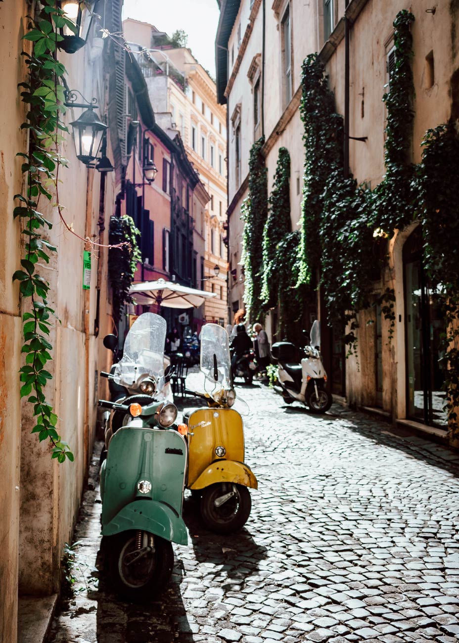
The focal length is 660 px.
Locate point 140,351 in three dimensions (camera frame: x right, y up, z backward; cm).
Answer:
(-71, -24, -523)

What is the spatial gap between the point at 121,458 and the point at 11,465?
155cm

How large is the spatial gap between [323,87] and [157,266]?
18.8 m

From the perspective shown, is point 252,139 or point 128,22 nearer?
point 252,139

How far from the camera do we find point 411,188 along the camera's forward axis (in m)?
8.07

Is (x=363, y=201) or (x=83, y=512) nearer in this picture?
(x=83, y=512)

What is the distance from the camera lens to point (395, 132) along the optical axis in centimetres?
923

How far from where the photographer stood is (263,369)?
60.1 ft

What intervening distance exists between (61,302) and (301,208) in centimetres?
1034

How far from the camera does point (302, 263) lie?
13539 mm

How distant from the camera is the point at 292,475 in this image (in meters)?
6.78

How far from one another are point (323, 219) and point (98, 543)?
8514mm

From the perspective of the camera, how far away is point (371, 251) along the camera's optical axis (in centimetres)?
1027

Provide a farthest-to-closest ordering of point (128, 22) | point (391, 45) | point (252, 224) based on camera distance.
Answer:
point (128, 22) → point (252, 224) → point (391, 45)

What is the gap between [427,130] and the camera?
27.4 ft

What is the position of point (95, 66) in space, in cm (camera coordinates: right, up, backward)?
(-154, 295, -758)

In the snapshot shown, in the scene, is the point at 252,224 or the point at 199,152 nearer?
the point at 252,224

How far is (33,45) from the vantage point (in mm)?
2959

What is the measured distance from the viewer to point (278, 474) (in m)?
6.82

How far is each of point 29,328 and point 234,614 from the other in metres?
1.88

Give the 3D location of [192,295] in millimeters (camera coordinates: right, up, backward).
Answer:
(-898, 645, -16016)

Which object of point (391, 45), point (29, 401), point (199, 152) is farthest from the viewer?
point (199, 152)

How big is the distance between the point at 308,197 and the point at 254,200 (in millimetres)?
8059
